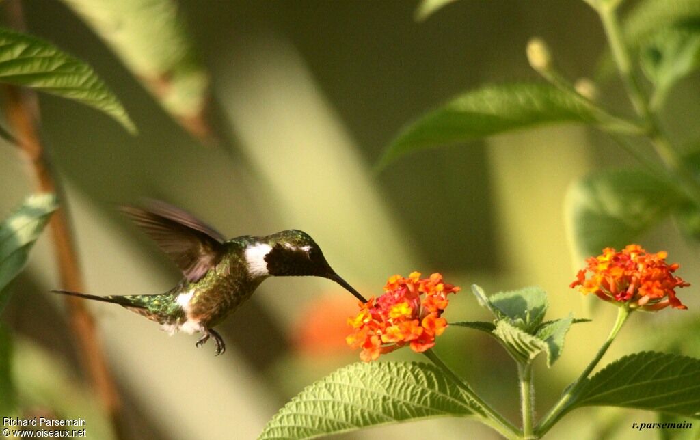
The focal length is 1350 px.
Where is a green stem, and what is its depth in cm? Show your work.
Position in the image: (581, 378)
Edges: (539, 435), (629, 309)
Apparent size = √((629 − 539)² + (435 − 309)²) = 155 px
Actual size ≈ 3.3 cm
Distance from the camera = focal length × actual size / apparent size = 1350 × 3.3 / 155 = 28.7 cm
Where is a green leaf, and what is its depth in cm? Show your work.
Position in the image: (491, 117)
Edges: (385, 150), (583, 100)
Apparent size = √((583 − 385)² + (150 − 100)²) = 204 px
Actual size ≈ 5.2 cm
Distance from the camera = focal length × actual size / apparent size = 1350 × 5.2 / 204 = 34.4 cm
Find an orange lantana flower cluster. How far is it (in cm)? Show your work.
Position in the image: (632, 277)
Edges: (579, 270), (690, 285)
Apparent size = √((690 − 579)² + (285 − 270)²) = 112 px
Actual size ≈ 2.4 cm
Distance from the camera = focal length × actual size / apparent size = 1350 × 2.4 / 112 = 28.9 cm
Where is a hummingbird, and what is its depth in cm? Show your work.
Position in the image: (214, 270)
Edges: (52, 290), (326, 262)
Apparent size = √((326 − 52)² + (290 − 262)²) = 275 px
Actual size ≈ 7.1 cm
Distance from the camera = focal length × actual size / apparent size = 1350 × 7.1 / 275 = 34.9 cm
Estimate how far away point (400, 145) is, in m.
0.352
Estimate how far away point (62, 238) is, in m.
0.323
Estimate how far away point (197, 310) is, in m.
0.343
